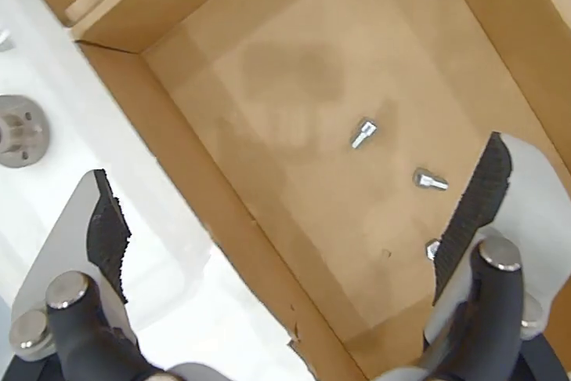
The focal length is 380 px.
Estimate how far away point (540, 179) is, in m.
0.09
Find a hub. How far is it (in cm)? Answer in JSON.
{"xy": [11, 132], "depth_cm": 26.2}
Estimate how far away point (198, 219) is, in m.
0.21
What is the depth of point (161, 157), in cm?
21.1
